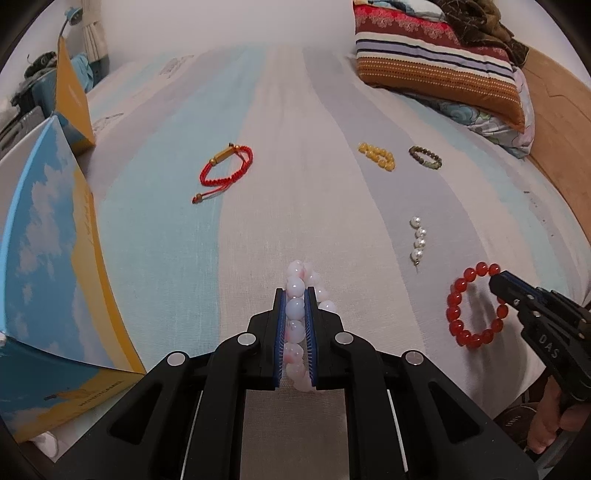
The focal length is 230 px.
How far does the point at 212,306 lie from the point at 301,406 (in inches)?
3.56

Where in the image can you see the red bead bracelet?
(473, 307)

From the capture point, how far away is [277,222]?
0.629 ft

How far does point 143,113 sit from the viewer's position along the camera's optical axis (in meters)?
0.35

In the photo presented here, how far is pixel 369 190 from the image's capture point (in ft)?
0.76

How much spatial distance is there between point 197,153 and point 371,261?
9.13 inches

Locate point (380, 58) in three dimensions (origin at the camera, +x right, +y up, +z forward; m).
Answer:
(0.291, 0.620, 0.530)

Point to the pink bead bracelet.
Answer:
(296, 310)

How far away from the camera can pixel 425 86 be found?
0.53 m

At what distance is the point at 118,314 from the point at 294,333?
0.13m

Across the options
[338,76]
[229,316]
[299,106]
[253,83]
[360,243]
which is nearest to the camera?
[229,316]

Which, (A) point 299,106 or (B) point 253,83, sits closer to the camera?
(A) point 299,106

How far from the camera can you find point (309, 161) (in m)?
0.25

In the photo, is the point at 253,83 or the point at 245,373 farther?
the point at 253,83

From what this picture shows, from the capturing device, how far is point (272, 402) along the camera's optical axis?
115 mm

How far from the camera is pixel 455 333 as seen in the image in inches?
5.79

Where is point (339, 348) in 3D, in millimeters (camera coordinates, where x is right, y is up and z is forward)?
(16, -36, 70)

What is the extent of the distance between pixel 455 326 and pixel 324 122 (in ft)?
1.11

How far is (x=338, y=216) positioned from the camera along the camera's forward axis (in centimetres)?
20.5
